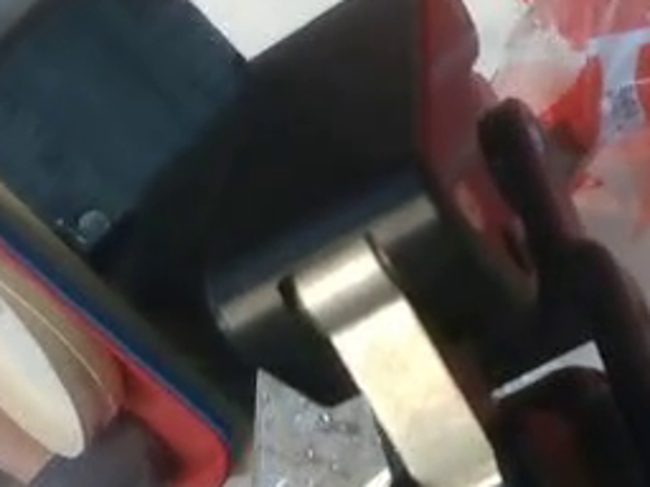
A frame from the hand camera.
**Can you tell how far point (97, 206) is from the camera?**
Its depth is about 3.1 meters.

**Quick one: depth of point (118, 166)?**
Looks like 3.0 meters.

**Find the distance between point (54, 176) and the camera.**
It's about 3.1 meters away.

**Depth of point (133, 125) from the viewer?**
Around 2.9 meters.

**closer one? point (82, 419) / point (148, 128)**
Point (82, 419) is nearer.

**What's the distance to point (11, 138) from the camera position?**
Approximately 3.1 meters.

